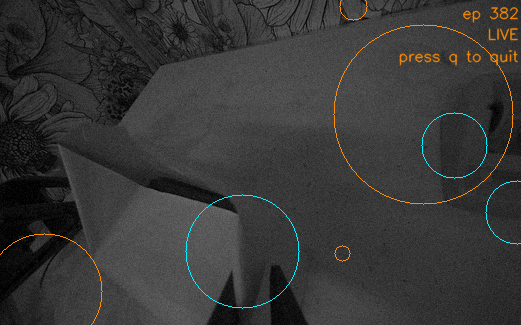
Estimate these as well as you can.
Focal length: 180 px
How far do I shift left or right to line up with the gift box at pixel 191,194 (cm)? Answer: 4.7 centimeters to the left
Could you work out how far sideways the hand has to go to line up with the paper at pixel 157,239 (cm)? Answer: 6.9 centimeters to the left
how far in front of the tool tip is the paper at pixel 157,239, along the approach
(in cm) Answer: 3.7 centimeters
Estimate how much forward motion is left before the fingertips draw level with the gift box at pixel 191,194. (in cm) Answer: 5.5 centimeters
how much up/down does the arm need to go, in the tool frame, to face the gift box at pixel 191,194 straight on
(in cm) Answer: 1.1 centimeters up
